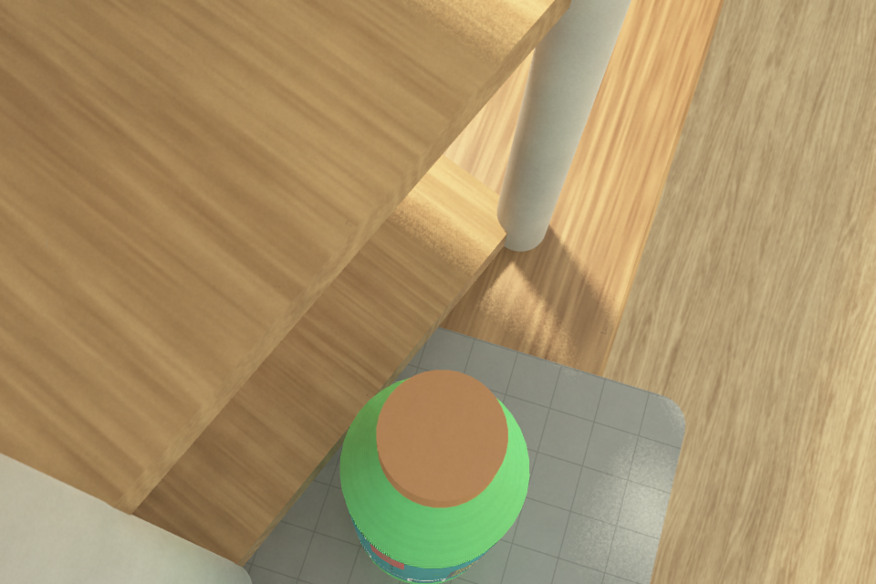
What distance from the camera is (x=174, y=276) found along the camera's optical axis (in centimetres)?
21.8

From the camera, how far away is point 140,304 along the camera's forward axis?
21.6cm

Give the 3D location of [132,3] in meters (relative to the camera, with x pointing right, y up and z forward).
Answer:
(-0.070, 0.066, 0.238)

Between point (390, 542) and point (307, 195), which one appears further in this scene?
point (390, 542)

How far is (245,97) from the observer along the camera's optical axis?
0.760 feet

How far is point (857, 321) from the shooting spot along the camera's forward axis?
1.360 m

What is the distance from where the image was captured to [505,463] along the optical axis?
0.260 meters

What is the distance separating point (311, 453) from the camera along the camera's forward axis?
14.71 inches

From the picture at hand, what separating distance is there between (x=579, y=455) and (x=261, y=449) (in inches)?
4.67

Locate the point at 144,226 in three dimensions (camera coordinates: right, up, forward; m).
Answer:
(-0.063, 0.014, 0.221)

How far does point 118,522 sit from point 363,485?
0.261 feet

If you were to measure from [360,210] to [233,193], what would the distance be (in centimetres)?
2.8

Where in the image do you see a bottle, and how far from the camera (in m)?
(432, 474), 0.232 m

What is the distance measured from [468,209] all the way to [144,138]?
7.64 inches

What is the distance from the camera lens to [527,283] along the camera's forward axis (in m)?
0.413

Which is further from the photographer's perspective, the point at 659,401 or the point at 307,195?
the point at 659,401

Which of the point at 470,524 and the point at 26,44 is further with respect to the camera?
the point at 470,524

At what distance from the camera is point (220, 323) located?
0.705 ft
